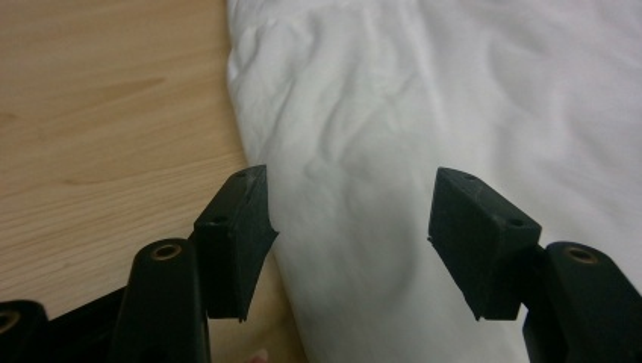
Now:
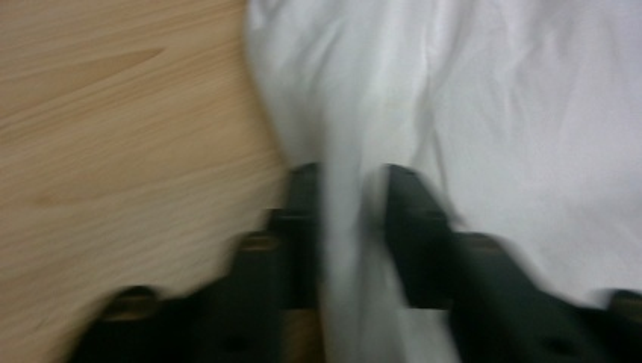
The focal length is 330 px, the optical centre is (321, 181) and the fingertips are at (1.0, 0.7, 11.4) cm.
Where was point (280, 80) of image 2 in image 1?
[250, 117]
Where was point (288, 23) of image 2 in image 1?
[255, 77]
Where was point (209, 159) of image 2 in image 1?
[198, 155]
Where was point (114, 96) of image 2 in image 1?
[126, 110]
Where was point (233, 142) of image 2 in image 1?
[216, 144]
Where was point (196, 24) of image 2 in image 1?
[191, 62]
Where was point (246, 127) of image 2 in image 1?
[225, 134]
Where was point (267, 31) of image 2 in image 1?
[241, 81]
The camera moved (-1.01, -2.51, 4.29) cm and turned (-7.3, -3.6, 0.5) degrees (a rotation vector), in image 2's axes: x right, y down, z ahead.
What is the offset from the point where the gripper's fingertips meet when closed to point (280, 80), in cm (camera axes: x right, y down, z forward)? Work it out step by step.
Same point in image 1: (250, 117)
Lens distortion: too large to triangulate
Depth ≈ 11.8 cm
Right of the camera = (x - centre x) * depth / focal length = (280 - 321) * 11.8 / 330 = -1.5 cm
Down from the camera = (y - centre y) * depth / focal length = (80 - 181) * 11.8 / 330 = -3.6 cm
From the fingertips = (right, down, depth) - fingertips = (-1.5, -3.6, 11.8) - (1.0, 0.7, 11.4) = (-2.5, -4.3, 0.4) cm
Between the fingers? no
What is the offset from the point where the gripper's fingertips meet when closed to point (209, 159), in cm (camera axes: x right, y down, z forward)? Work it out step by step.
Same point in image 1: (198, 155)
Lens distortion: small
Without the rotation = (198, 155) rotated by (7.3, 3.6, -0.5) degrees = (219, 114)
Parallax in y = 114 - 159 = -45 px
Pixels from centre = 114 - 181 = -67 px
Depth = (focal length * move down - pixels from centre * move ahead) / parallax = (330 * (-2.51) - (-67) * 4.29) / (-45) = (-828.3 - (-287.43)) / (-45) = -540.87 / (-45) = 12.0 cm
Right of the camera = (x - centre x) * depth / focal length = (209 - 321) * 12.0 / 330 = -4.1 cm
Down from the camera = (y - centre y) * depth / focal length = (159 - 181) * 12.0 / 330 = -0.8 cm
From the fingertips = (right, down, depth) - fingertips = (-4.1, -0.8, 12.0) - (1.0, 0.7, 11.4) = (-5.1, -1.5, 0.6) cm
Between the fingers? no
